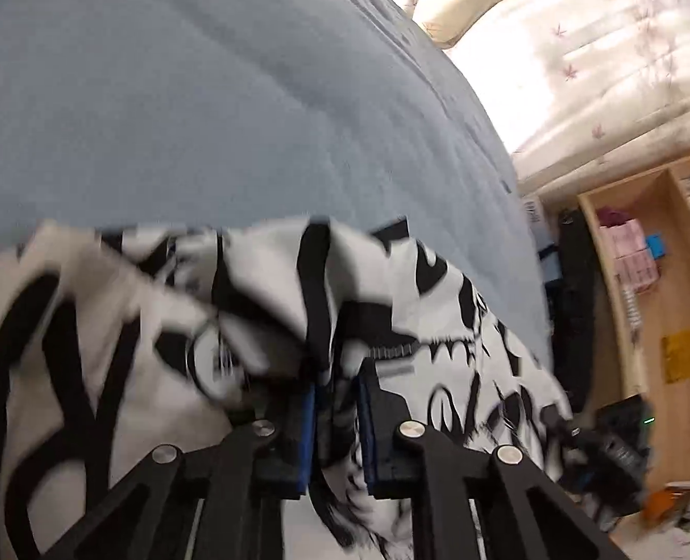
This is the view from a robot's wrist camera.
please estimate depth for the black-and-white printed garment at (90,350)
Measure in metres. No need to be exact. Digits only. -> 0.08
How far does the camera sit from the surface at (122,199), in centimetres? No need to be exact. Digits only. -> 10
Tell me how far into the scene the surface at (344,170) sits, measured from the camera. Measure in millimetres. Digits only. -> 214
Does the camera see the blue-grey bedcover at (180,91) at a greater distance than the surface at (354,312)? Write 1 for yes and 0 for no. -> 1
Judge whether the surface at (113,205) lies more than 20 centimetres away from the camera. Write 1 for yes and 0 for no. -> 0
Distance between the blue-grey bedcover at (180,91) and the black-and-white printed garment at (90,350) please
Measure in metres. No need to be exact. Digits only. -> 0.14
